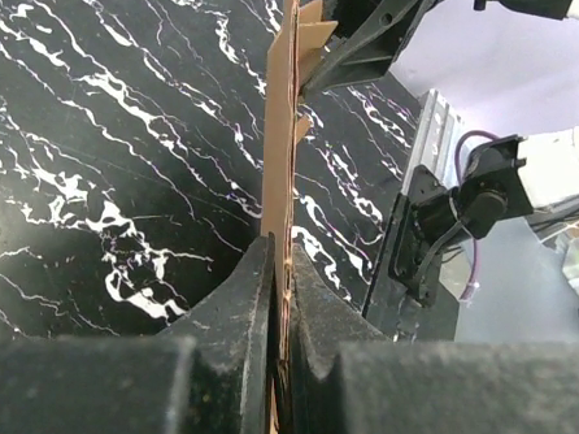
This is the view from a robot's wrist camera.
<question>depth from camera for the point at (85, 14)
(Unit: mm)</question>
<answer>426 mm.</answer>
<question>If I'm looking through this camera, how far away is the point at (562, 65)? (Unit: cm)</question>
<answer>72.2 cm.</answer>
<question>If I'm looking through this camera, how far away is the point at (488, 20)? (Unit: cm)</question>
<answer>71.3 cm.</answer>
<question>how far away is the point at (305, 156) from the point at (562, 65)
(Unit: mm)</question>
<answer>445 mm.</answer>
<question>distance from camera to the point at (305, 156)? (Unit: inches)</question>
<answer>21.4 in.</answer>
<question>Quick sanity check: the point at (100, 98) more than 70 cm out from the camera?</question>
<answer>No.</answer>
